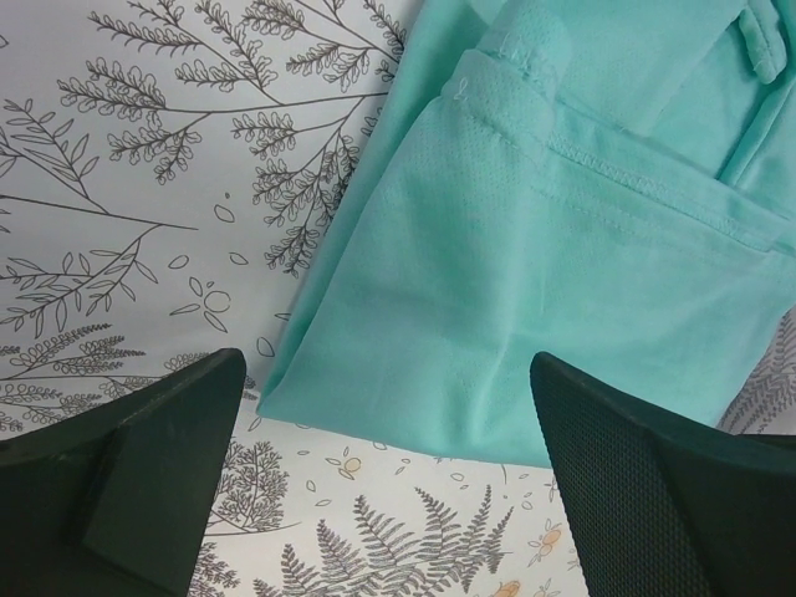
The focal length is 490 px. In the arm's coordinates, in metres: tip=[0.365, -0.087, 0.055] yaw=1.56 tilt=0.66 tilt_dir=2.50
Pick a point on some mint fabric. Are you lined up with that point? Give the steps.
Mint fabric: pixel (585, 205)
Spot straight below the gripper: (359, 336)
Gap right in the image ≈ 0.096 m
Gap up in the image ≈ 0.038 m
Image right, in the arm's axes = (cos(yaw), sin(yaw)) = (cos(1.56), sin(1.56)) = (0.011, 1.000)
Image up, in the arm's axes = (-sin(yaw), cos(yaw)) = (-1.000, 0.011)
Move = gap right * image right + gap up * image up = 0.096 * (0.011, 1.000) + 0.038 * (-1.000, 0.011) = (-0.037, 0.096) m
Target = tip + move = (0.365, -0.087) + (-0.037, 0.096) = (0.328, 0.009) m
Distance to move = sqrt((-0.037)^2 + 0.096^2) = 0.103 m
Lined up (within 0.02 m)? 0.103 >= 0.02, so no
